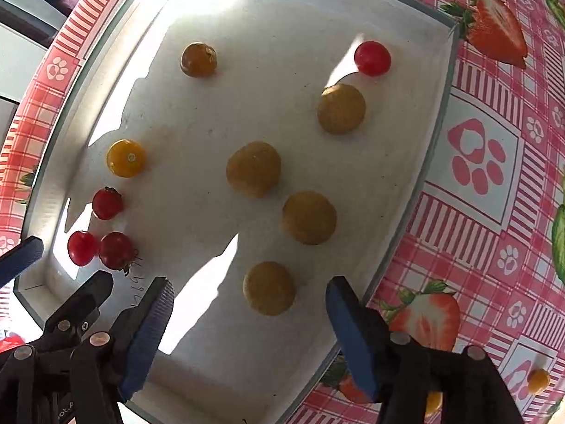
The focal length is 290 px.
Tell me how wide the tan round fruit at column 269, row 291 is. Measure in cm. 2.5 centimeters.
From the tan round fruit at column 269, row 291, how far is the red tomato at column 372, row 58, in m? 0.135 meters.
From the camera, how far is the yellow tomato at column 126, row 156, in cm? 15.3 centimeters.
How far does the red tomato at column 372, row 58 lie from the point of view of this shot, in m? 0.128 meters.
